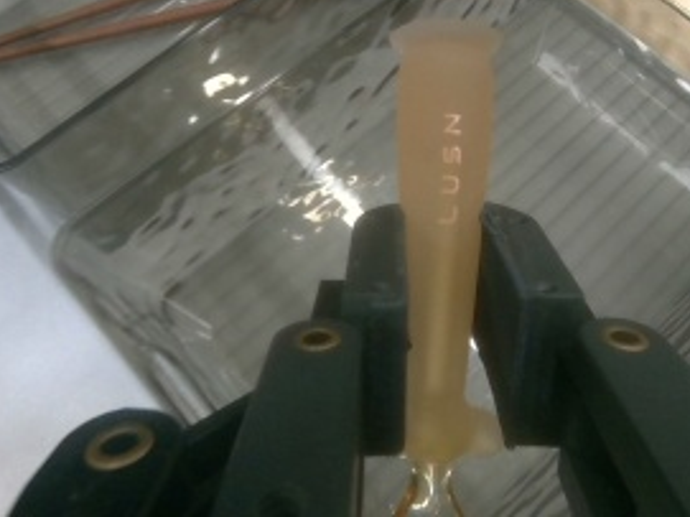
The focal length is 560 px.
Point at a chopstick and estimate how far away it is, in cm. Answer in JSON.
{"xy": [92, 8], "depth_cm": 28.7}
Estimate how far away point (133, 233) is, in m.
0.19
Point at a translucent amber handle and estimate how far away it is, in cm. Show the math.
Location: (446, 49)
Edges: (445, 21), (445, 462)
Apparent size = 462 - 21 = 441 px
Physical size ≈ 7.1 cm
Distance from the camera = focal length × physical size / apparent size = 560 × 7.1 / 441 = 9.0 cm
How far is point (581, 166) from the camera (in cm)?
25.5
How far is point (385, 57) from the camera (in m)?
0.23
